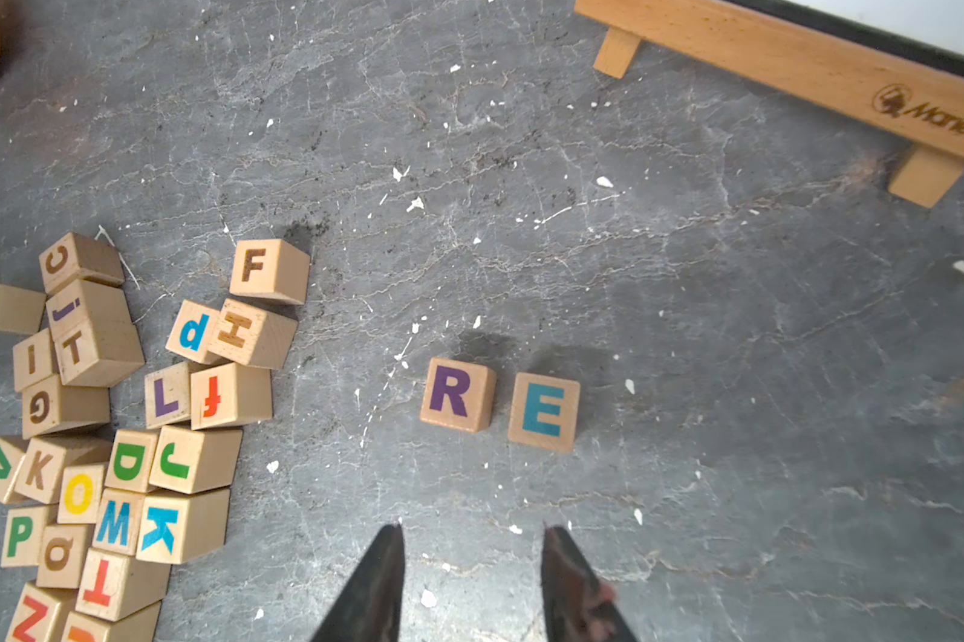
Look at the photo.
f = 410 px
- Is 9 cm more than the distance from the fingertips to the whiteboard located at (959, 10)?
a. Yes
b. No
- b
